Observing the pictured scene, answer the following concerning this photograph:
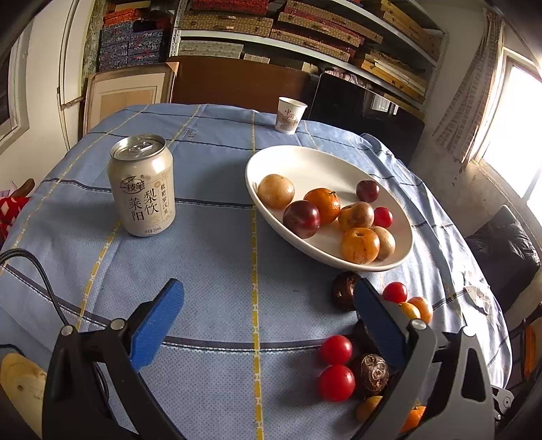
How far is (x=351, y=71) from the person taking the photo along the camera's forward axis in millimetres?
1069

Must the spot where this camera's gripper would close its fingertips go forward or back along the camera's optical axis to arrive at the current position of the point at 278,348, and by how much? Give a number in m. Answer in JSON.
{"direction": "forward", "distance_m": 0.019}

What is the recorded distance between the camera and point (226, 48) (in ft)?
3.006

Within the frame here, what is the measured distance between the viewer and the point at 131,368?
42 millimetres

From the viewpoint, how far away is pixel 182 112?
46.3 centimetres

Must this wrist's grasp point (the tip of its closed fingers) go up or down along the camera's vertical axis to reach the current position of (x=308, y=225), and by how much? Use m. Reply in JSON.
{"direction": "up", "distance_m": 0.032}

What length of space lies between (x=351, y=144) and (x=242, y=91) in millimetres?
851

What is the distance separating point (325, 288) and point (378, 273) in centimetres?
8.6

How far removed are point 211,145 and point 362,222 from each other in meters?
0.290

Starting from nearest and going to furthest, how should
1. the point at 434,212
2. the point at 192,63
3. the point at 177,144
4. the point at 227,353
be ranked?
the point at 227,353 < the point at 177,144 < the point at 434,212 < the point at 192,63

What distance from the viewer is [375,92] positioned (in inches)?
46.05

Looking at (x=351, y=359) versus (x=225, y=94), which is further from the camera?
(x=225, y=94)

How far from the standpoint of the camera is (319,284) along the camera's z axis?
0.203m

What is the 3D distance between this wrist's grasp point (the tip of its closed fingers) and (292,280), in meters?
0.077

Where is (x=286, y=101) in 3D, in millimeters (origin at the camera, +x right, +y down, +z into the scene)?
(44, -289, 433)

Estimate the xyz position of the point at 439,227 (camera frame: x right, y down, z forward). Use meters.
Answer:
(0.391, 0.009, 0.358)

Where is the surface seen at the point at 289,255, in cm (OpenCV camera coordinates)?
(2.3, 3.4, 22.1)

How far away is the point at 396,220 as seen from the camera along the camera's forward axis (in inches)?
11.33

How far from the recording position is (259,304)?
6.89 inches

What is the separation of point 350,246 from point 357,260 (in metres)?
0.016

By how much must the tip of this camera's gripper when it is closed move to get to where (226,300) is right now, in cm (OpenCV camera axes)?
(-3.6, 3.2, 4.0)

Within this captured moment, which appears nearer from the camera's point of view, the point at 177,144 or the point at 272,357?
the point at 272,357

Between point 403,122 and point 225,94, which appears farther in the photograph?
point 403,122

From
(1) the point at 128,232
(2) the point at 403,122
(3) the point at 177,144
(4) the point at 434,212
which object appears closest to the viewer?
(1) the point at 128,232

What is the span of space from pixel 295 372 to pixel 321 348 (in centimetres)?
3.0

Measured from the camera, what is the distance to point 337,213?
0.237 metres
